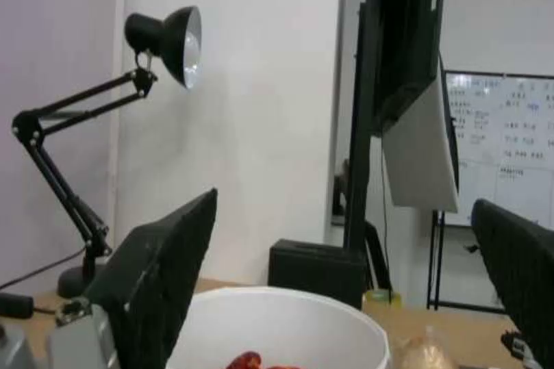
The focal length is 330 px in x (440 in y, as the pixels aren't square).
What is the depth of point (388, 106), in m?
0.943
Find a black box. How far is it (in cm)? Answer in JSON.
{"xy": [323, 270], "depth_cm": 68.7}
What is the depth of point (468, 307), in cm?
289.6
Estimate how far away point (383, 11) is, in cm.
93.2
